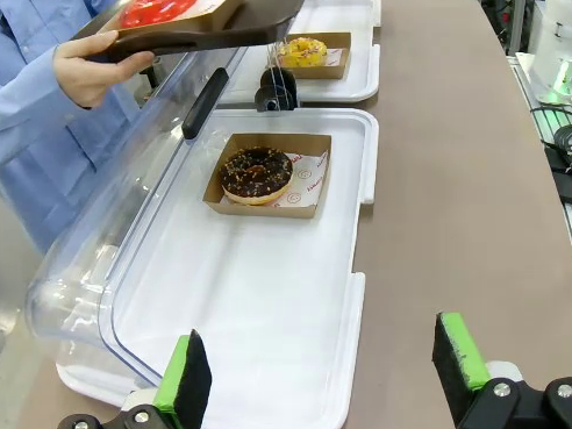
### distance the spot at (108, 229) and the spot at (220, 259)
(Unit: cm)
Looks like 19.6 cm.

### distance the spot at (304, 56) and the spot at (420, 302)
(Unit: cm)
Looks like 48.4 cm.

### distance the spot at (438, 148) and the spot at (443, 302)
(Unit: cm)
Looks like 24.3 cm.

